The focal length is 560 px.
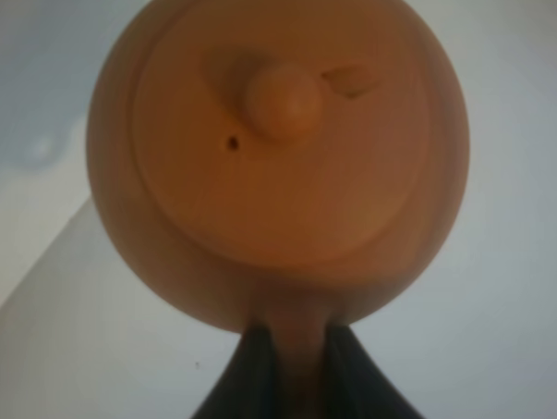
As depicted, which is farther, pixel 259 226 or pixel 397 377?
pixel 397 377

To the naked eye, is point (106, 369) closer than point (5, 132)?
No

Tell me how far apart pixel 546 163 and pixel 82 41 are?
28.3 centimetres

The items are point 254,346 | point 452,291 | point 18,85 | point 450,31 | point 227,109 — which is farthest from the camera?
point 452,291

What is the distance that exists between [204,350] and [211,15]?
0.845ft

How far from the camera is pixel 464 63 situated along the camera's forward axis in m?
0.357

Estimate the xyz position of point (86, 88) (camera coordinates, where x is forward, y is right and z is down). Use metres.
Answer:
(0.275, -0.093, -0.059)

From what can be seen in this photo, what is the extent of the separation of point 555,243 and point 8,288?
0.341 meters

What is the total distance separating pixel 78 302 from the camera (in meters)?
0.362

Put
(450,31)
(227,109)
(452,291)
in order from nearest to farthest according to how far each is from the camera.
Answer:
(227,109), (450,31), (452,291)

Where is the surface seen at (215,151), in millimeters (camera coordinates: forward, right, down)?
(125, -14, -13)

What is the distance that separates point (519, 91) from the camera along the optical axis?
0.357m

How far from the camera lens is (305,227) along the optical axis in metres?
0.121

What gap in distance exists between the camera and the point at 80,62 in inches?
10.27

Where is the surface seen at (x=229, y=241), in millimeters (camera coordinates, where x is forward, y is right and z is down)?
(120, -10, 7)

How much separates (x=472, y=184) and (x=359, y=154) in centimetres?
26.7

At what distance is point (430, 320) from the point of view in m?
0.396

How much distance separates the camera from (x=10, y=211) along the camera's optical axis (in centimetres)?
28.6

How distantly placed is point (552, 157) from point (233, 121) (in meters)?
0.296

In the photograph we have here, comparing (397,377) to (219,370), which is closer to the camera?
(219,370)

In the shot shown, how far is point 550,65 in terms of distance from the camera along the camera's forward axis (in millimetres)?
348

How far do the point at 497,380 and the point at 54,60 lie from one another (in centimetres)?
34.6

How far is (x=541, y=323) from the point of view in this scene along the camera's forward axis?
386 mm
